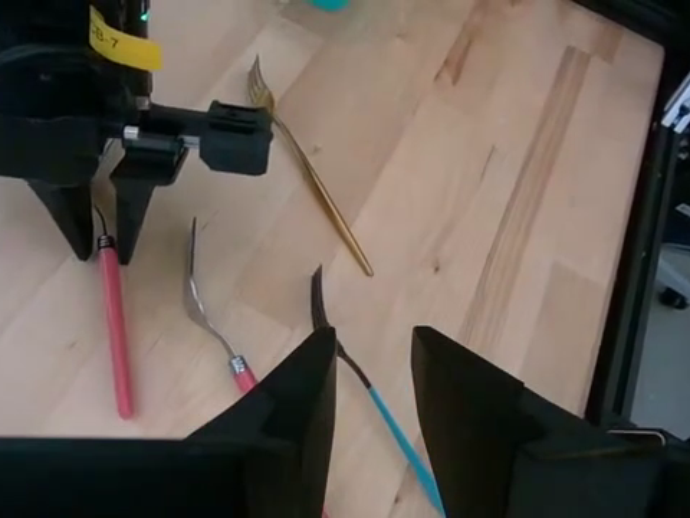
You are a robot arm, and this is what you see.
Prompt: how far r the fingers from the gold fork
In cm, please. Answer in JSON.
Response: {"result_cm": 27.9}

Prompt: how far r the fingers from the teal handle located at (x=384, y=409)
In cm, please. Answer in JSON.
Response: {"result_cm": 17.5}

